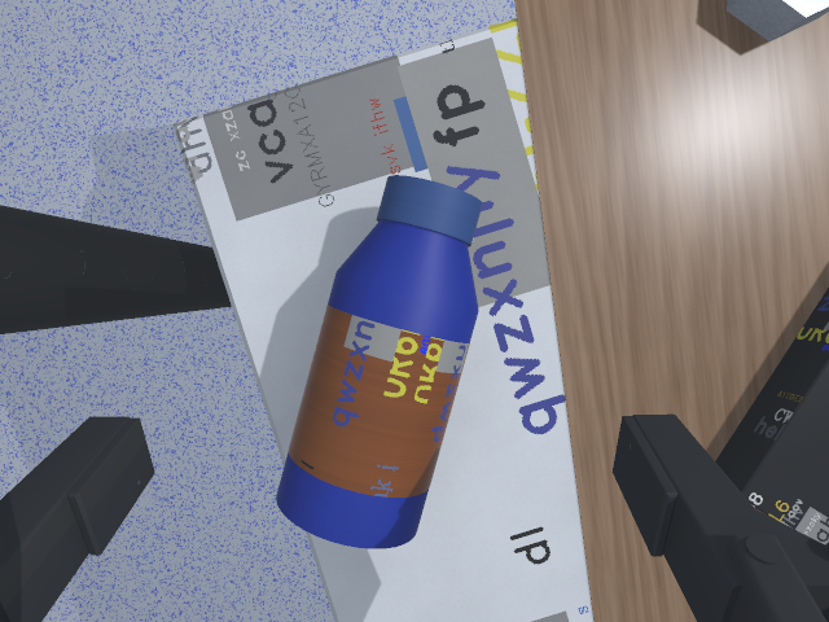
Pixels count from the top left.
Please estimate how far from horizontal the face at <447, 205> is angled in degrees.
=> 17 degrees.
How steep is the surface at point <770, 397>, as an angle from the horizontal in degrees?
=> 90 degrees.
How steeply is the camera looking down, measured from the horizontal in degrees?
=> 87 degrees.
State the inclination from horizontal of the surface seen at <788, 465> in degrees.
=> 0 degrees.
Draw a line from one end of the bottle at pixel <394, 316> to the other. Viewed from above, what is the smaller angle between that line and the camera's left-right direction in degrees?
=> 75 degrees.
